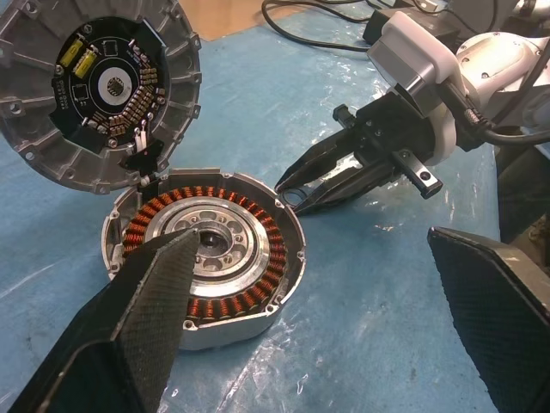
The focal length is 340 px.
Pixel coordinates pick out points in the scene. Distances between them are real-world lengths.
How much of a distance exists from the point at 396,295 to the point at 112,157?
0.176 m

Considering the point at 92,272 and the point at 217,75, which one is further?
the point at 217,75

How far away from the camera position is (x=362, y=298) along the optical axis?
0.198 metres

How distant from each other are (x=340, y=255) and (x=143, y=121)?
5.47 inches

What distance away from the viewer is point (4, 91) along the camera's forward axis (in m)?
0.107

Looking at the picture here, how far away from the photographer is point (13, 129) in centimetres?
11.3

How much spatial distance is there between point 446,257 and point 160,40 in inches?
5.75

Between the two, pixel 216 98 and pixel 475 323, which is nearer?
pixel 475 323

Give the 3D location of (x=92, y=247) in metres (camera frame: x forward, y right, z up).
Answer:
(0.173, -0.095, -0.019)

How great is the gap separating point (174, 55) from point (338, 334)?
16.1cm

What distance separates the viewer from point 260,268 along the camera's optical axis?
16.2cm

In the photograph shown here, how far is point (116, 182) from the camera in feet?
0.520

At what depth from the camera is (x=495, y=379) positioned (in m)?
0.072

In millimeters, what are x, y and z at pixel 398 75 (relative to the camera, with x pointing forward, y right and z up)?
(178, 66, 73)

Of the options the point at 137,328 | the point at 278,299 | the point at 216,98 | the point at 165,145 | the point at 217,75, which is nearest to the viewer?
the point at 137,328

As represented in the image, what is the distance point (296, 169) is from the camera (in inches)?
9.40

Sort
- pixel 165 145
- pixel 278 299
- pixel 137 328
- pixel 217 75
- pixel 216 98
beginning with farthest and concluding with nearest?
pixel 217 75 → pixel 216 98 → pixel 165 145 → pixel 278 299 → pixel 137 328

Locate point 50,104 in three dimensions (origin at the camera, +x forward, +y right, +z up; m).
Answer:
(0.121, -0.083, 0.039)

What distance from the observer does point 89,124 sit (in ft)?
0.461

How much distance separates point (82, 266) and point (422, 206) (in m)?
0.250

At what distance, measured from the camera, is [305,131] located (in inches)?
12.37

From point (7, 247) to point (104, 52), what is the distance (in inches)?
4.13
